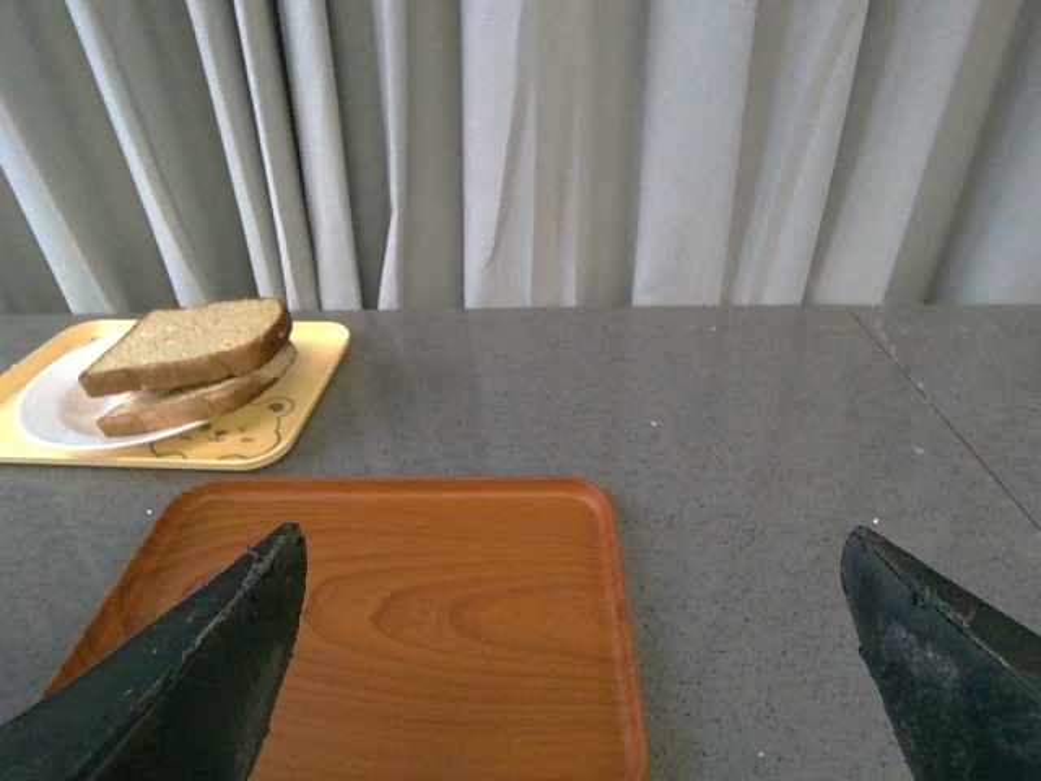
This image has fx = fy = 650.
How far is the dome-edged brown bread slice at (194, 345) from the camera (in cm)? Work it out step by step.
Physical size ≈ 14.8 cm
Edges: (99, 358), (291, 332)
Size in the image = √((291 − 99)² + (358 − 332)²) = 194 px
Depth = focal length × physical size ÷ size in the image = 650 × 14.8 ÷ 194 = 49.6 cm
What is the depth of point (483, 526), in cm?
43.1
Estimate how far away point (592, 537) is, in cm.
42.1
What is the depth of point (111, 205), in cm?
68.5
